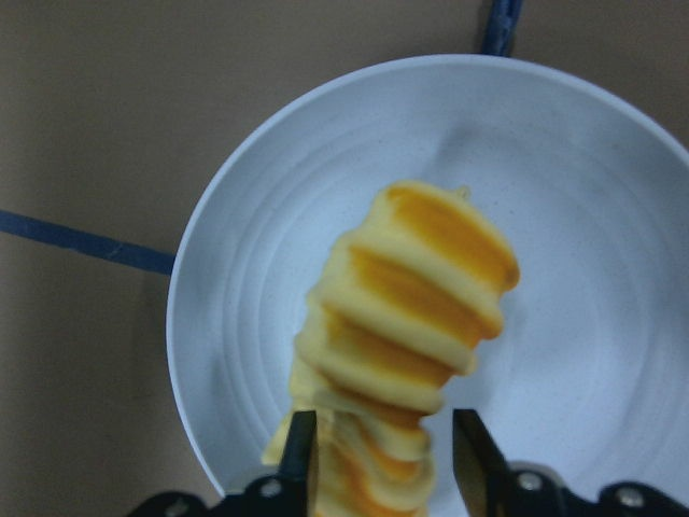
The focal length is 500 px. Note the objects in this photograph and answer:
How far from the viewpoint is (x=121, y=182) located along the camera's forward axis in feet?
0.713

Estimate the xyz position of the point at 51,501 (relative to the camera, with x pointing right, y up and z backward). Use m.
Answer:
(-0.149, -0.123, -0.251)

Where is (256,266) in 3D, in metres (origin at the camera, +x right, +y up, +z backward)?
(-0.036, -0.003, -0.202)

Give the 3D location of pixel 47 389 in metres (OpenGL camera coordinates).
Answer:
(-0.145, -0.063, -0.241)

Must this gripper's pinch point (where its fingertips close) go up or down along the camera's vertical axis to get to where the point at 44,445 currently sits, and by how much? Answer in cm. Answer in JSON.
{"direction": "down", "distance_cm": 3.5}

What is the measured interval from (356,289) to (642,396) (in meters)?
0.120

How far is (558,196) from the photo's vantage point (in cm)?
18.0

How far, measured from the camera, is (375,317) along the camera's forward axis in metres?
0.141

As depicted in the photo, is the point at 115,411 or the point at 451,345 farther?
the point at 115,411

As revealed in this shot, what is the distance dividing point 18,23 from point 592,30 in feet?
0.767

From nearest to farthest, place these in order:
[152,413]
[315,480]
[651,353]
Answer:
[315,480], [651,353], [152,413]

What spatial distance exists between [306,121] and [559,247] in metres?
0.102

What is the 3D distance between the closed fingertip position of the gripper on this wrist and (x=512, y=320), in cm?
6.8

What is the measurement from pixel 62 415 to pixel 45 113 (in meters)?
0.142

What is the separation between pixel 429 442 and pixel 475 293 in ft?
0.154

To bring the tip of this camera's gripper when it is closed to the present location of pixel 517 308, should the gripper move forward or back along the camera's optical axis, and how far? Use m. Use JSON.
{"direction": "forward", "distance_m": 0.029}

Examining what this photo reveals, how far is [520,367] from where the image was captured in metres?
0.192

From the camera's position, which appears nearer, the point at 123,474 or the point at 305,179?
the point at 305,179

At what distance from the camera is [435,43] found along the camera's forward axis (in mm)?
182

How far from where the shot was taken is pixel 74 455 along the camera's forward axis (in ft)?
0.799

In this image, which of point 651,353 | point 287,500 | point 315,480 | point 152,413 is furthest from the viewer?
point 152,413

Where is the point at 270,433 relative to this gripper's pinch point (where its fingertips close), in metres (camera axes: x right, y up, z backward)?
(-0.044, -0.017, -0.053)

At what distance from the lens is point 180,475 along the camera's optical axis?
233 mm

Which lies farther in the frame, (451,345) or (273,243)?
(273,243)

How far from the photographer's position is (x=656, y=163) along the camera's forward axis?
162 mm

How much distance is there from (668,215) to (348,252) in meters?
0.110

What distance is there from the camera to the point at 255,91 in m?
0.199
